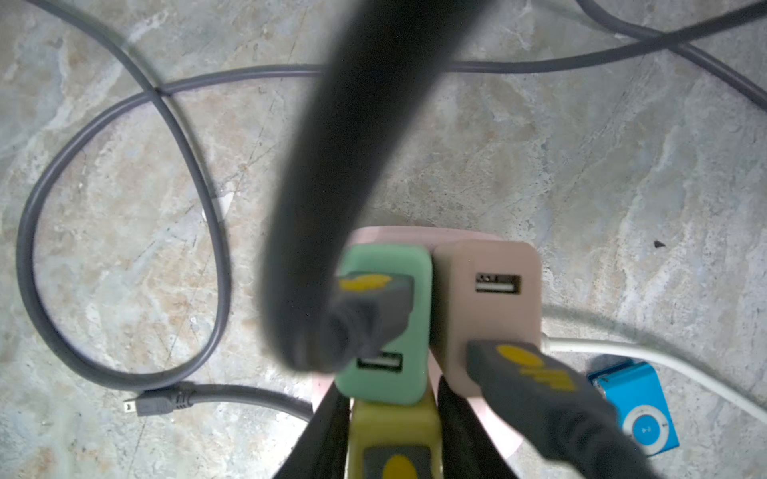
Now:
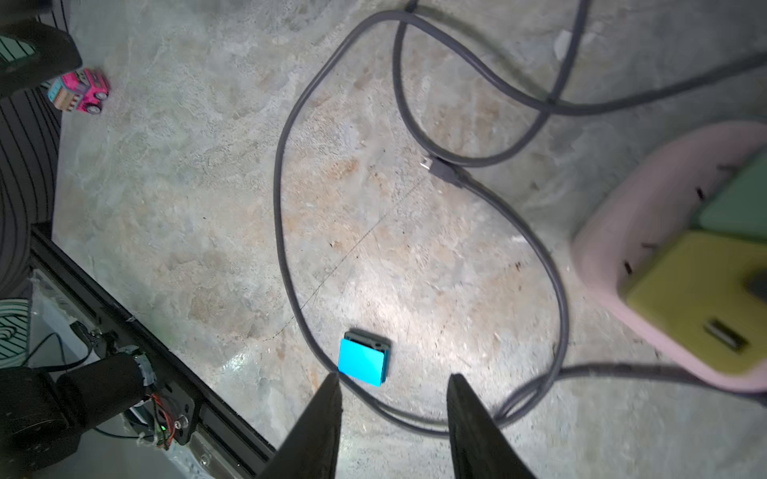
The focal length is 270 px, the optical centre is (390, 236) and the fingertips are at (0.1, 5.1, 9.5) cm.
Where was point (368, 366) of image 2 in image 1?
out of view
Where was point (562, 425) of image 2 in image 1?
out of view
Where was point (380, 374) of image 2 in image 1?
out of view
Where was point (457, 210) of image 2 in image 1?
[204, 427]
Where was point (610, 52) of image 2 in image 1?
[253, 201]
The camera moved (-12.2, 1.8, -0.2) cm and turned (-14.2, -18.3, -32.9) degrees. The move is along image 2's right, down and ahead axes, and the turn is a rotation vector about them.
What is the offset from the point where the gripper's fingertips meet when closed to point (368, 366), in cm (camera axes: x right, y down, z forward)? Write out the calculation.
Match in image 1: out of view, so can't triangulate
Depth ≈ 21.3 cm
Right of the camera ≈ -1.7 cm
Down from the camera ≈ 9.5 cm
From the fingertips = (right, down, depth) - fingertips = (-1.7, 9.5, 21.3) - (0.1, 5.1, 9.5) = (-1.8, 4.4, 11.8) cm
Would closing now pinch that exact spot? no
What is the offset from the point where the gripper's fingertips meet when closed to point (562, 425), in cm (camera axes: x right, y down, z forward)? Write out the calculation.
Match in image 1: out of view, so can't triangulate
Depth ≈ 17.8 cm
Right of the camera ≈ 11.4 cm
Down from the camera ≈ 11.6 cm
From the fingertips = (right, down, depth) - fingertips = (11.4, 11.6, 17.8) - (0.1, 5.1, 9.5) = (11.3, 6.5, 8.3) cm
Would closing now pinch that exact spot? no
